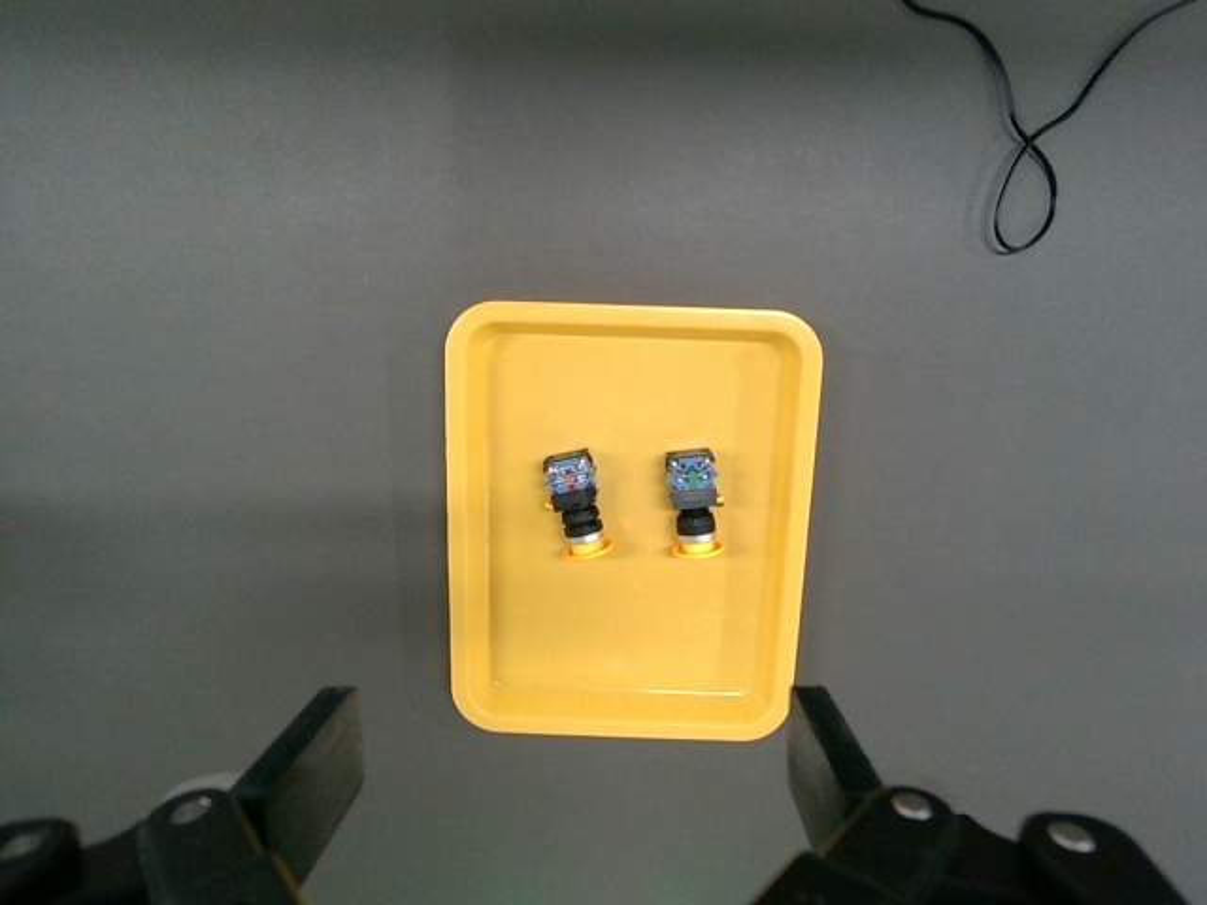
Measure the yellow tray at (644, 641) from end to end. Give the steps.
Actual span: about 33.0 cm
Opposite edges: (619, 734), (635, 308)
Span in the image = sqrt((635 - 619)^2 + (734 - 308)^2) = 426 px
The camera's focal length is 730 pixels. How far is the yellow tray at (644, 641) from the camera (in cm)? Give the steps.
Distance = focal length * actual span / span in the image = 730 * 33.0 / 426 = 56.5 cm
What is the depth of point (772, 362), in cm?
53.3
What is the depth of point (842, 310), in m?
0.53
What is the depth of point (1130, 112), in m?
0.49
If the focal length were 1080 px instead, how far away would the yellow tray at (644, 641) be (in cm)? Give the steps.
Distance = focal length * actual span / span in the image = 1080 * 33.0 / 426 = 83.7 cm
